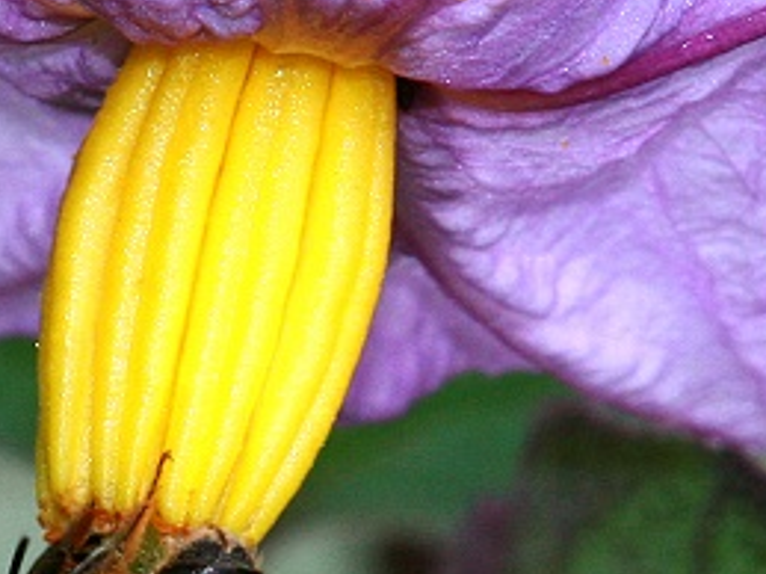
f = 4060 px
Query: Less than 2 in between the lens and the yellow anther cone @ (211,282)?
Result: no
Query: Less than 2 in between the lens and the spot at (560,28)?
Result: no
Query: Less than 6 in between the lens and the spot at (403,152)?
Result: yes
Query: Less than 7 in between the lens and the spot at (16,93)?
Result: yes
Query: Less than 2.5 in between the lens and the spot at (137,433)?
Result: no
